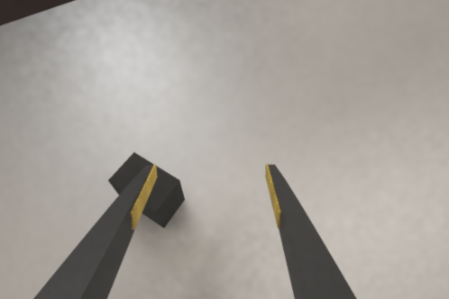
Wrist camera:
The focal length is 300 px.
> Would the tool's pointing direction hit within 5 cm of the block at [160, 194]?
yep
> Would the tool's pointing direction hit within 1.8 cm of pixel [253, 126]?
nope
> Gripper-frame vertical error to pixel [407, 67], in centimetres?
In the gripper frame, the vertical correction needed to align with pixel [407, 67] is 3.1 cm up.
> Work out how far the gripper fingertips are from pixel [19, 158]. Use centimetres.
The distance from the fingertips to pixel [19, 158] is 15.0 cm.
